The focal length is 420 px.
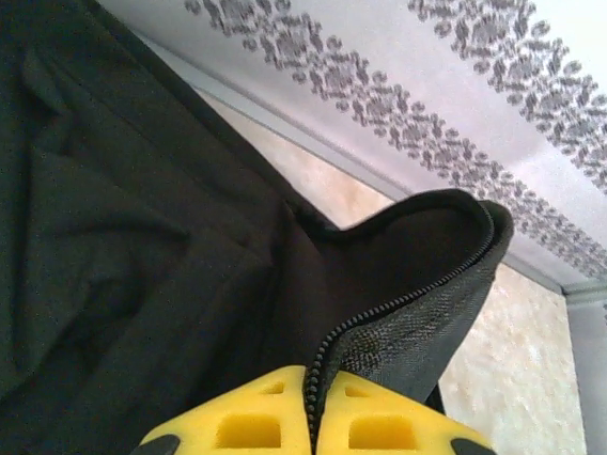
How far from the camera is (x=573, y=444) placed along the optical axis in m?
0.643

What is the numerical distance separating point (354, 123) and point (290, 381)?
17.25 inches

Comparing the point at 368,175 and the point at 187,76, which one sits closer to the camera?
the point at 187,76

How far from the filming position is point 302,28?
0.388 m

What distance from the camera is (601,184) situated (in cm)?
53.5

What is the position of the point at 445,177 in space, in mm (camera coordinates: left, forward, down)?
(-190, 561, -66)

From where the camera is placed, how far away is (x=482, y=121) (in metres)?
0.463

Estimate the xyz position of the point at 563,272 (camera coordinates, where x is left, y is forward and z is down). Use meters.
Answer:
(-0.493, 0.779, 0.086)

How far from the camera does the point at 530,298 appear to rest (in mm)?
697

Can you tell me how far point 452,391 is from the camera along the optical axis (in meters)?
0.504

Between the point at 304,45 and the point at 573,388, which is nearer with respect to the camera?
the point at 304,45

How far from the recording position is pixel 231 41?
409mm

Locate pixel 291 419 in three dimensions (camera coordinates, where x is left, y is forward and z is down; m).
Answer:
(0.002, 0.069, 0.032)

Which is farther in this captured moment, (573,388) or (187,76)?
(573,388)

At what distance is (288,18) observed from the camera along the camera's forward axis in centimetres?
38.1

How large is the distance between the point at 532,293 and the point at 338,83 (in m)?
0.515

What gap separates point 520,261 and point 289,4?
0.582 metres

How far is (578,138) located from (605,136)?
0.086ft

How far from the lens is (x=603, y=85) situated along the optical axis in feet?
1.317

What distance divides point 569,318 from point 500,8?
710 millimetres

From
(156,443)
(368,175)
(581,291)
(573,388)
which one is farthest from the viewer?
(581,291)

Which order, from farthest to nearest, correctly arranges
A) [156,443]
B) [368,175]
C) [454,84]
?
[368,175] > [454,84] > [156,443]

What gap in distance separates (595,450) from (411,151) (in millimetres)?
646
